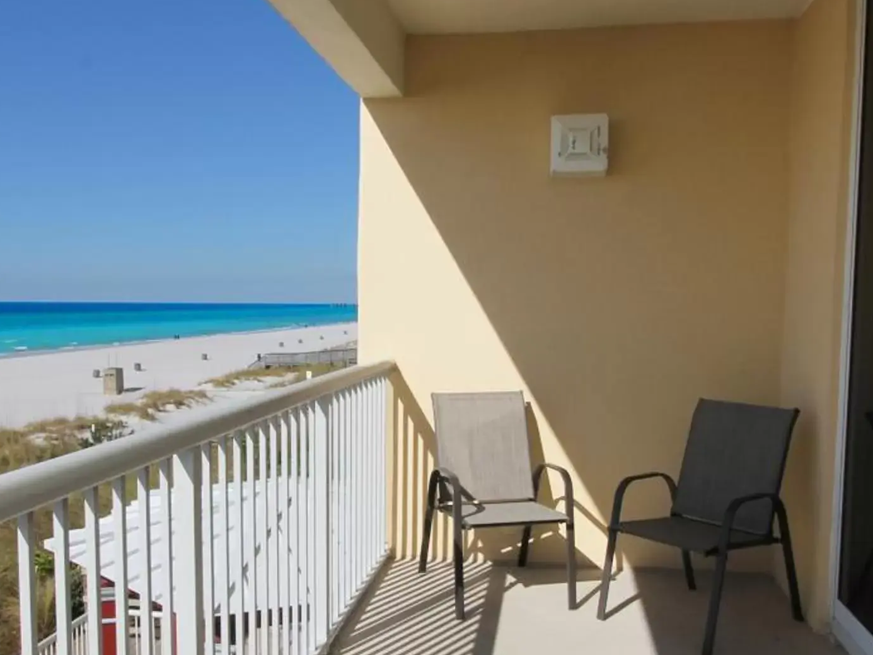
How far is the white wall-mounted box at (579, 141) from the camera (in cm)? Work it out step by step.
Edge pixels: (579, 114), (579, 176)
True size ≈ 27.5 cm
Size in pixels = 176 - 114 = 62 px
Focal length ≈ 850 px
Depth = focal length · true size / size in pixels = 850 · 27.5 / 62 = 377.0 cm
